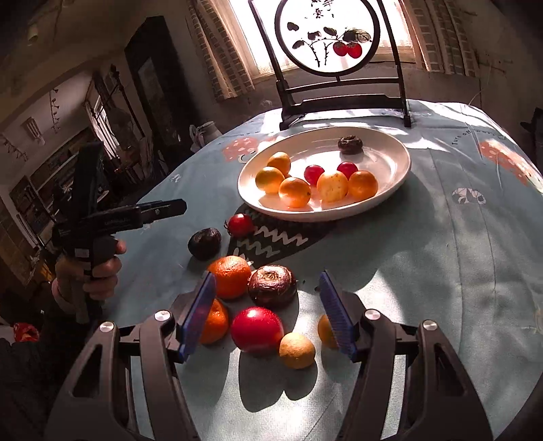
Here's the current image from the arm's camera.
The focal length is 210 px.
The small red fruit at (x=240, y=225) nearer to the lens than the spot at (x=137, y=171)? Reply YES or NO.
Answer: YES
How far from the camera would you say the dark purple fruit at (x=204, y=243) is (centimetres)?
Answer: 24.2 cm
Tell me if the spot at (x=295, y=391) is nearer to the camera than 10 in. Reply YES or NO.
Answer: YES
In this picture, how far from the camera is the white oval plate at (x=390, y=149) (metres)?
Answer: 0.271 m
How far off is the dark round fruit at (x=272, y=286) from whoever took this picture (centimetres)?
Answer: 16.5 cm
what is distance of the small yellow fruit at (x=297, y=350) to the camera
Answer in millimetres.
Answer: 118 mm
